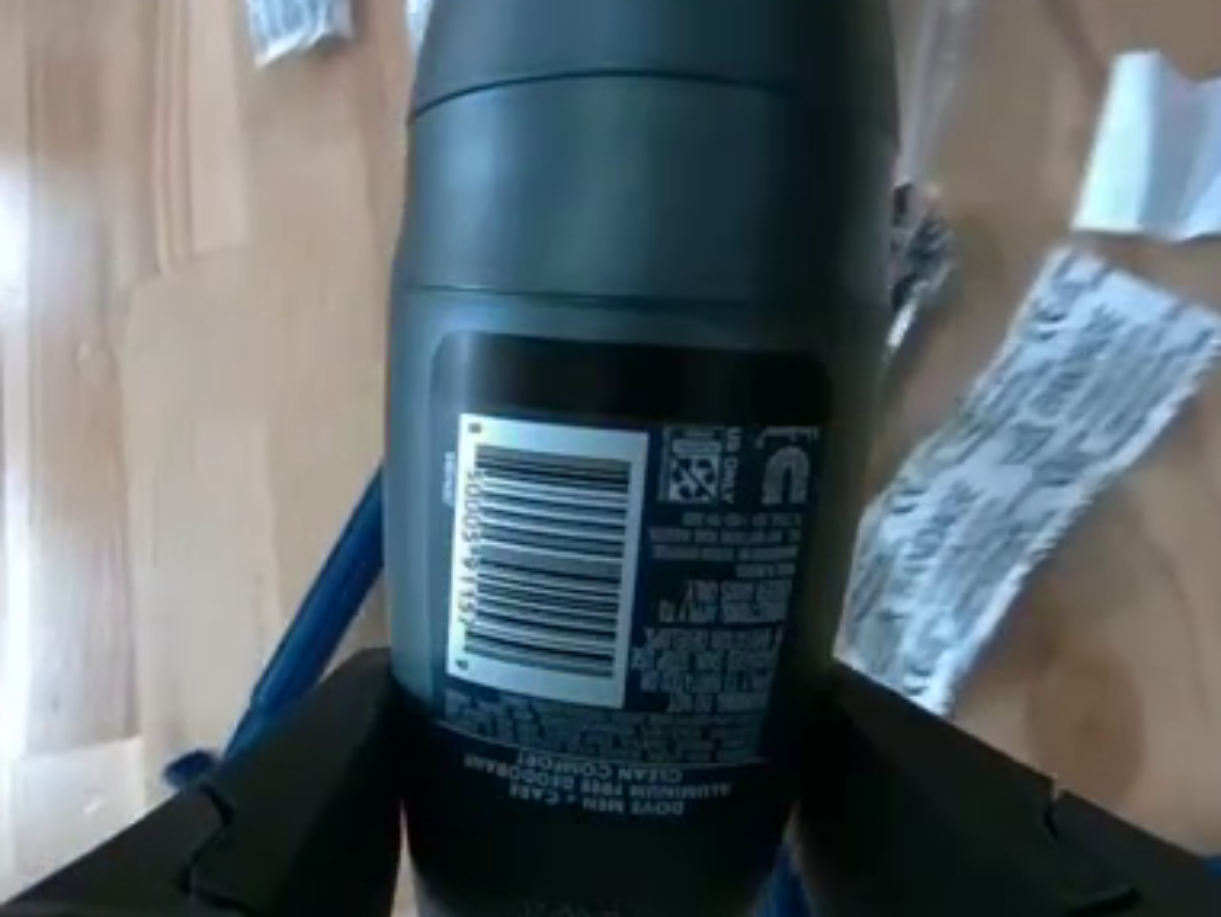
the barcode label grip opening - 1.5 cm
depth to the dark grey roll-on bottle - 7.8 cm
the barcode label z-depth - 8.2 cm
